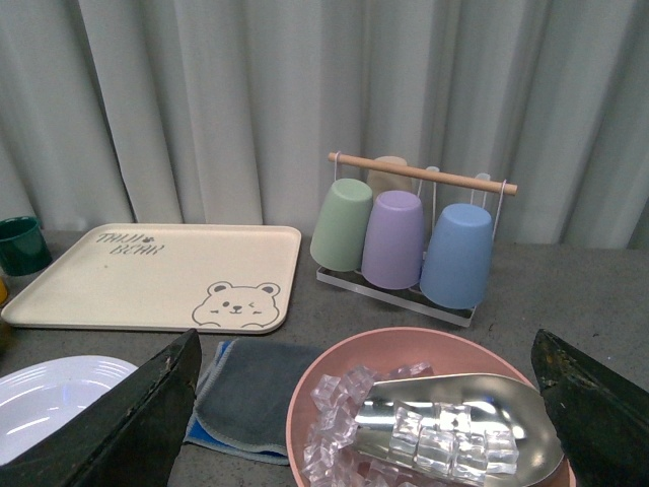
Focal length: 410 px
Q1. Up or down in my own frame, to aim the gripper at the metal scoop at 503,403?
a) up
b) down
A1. b) down

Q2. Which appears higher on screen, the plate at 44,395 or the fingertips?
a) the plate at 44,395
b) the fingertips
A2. b) the fingertips

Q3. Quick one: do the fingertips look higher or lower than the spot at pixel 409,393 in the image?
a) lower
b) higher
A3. b) higher

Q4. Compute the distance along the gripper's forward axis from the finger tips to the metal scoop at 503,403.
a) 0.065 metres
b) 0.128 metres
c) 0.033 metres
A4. b) 0.128 metres

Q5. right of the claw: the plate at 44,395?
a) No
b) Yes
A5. a) No

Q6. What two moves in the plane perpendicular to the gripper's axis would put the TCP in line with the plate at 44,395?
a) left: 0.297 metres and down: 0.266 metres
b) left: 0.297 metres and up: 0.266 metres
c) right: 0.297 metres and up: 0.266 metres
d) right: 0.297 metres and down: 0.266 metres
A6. a) left: 0.297 metres and down: 0.266 metres

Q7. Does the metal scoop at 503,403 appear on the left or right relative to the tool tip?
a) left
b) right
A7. b) right

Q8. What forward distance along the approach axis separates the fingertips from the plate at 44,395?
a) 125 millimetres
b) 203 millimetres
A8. b) 203 millimetres

